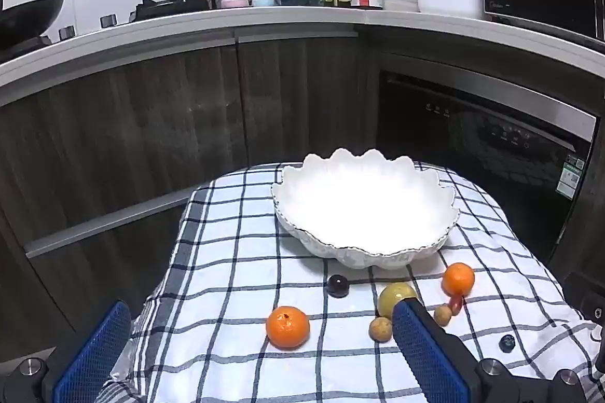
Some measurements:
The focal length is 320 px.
If x increases rightward in the image, is the image x of the wok minus the image x of the orange at (289, 325) negative or positive?
Answer:
negative
Someone sharing the camera's viewpoint is told to glance toward the wok. With 12 o'clock straight ahead, should they glance nearer 3 o'clock or 9 o'clock?
Answer:
9 o'clock
Moving the wok and the orange at (289, 325) only sideways so that one eclipses the other as seen from the camera, which gets eclipsed, the wok or the orange at (289, 325)?
Answer:
the wok
When rendering a z-buffer whose values increase with distance from the camera, which has the larger value, the orange at (289, 325) or the wok?
Answer:
the wok
